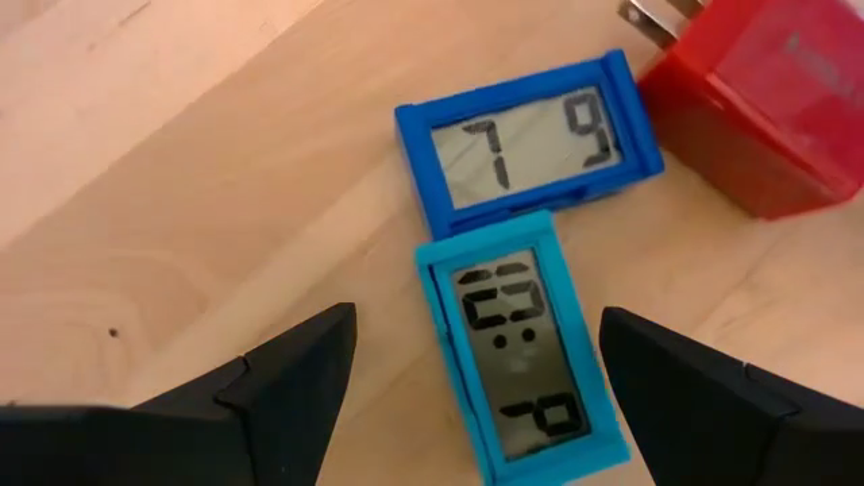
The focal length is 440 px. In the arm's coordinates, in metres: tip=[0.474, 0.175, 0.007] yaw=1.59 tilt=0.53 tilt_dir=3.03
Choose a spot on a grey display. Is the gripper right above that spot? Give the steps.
Grey display: at (527, 377)
Spot straight below the gripper: (476, 323)
Gap right in the picture ≈ 0.011 m
Gap up in the picture ≈ -0.013 m
Picture right, in the arm's axes = (cos(yaw), sin(yaw)) = (cos(1.59), sin(1.59)) = (-0.019, 1.000)
Picture up, in the arm's axes = (-sin(yaw), cos(yaw)) = (-1.000, -0.019)
Move = gap right × picture right + gap up × picture up = 0.011 × (-0.019, 1.000) + (-0.013) × (-1.000, -0.019) = (0.013, 0.011) m
Target = tip + move = (0.474, 0.175) + (0.013, 0.011) = (0.487, 0.186) m
Distance to move = √(0.013² + 0.011²) = 0.017 m
Lined up (within 0.02 m)? 0.017 < 0.02, so yes
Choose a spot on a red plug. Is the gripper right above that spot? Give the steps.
Red plug: at (751, 88)
Spot straight below the gripper: (476, 323)
Gap right in the picture ≈ 0.063 m
Gap up in the picture ≈ 0.054 m
Picture right, in the arm's axes = (cos(yaw), sin(yaw)) = (cos(1.59), sin(1.59)) = (-0.019, 1.000)
Picture up, in the arm's axes = (-sin(yaw), cos(yaw)) = (-1.000, -0.019)
Move = gap right × picture right + gap up × picture up = 0.063 × (-0.019, 1.000) + 0.054 × (-1.000, -0.019) = (-0.055, 0.062) m
Target = tip + move = (0.474, 0.175) + (-0.055, 0.062) = (0.419, 0.237) m
Distance to move = √((-0.055)² + 0.062²) = 0.083 m
Lined up (within 0.02 m)? 0.083 ≥ 0.02, so no
